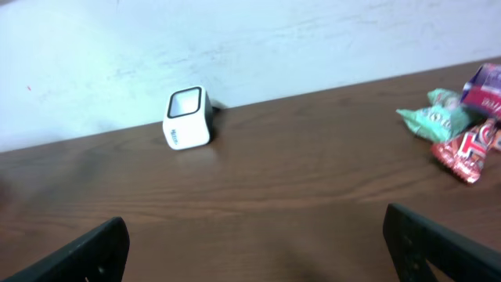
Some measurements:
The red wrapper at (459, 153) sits 0.300 meters from the gripper's fingertips.
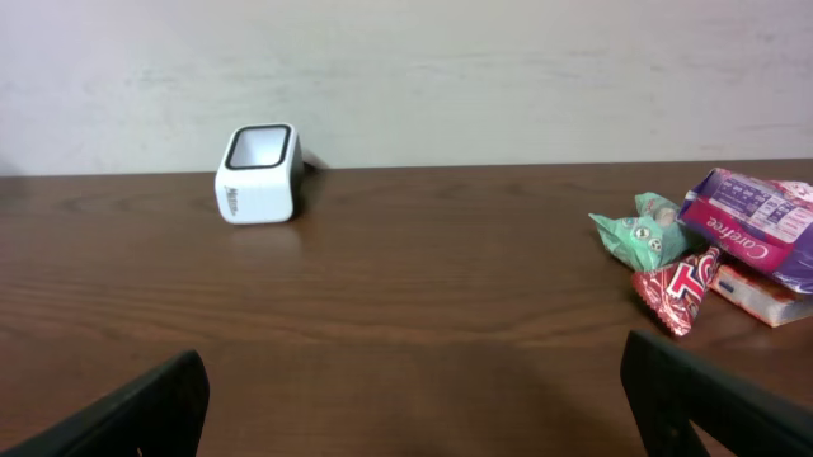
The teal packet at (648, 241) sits 0.348 meters from the gripper's fingertips.
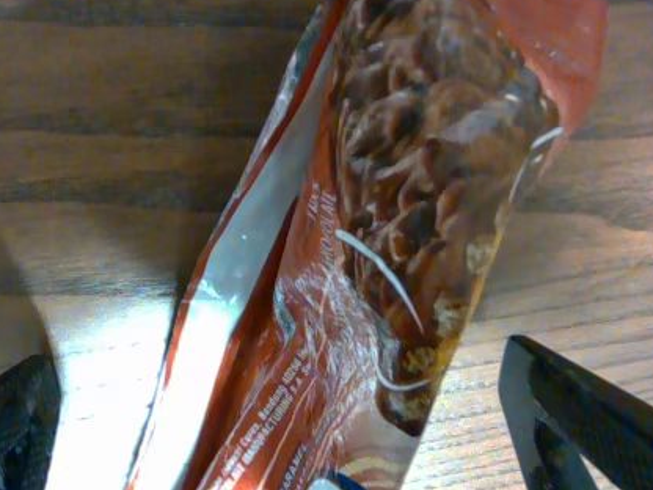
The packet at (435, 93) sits 0.061 meters from the gripper's fingertips.
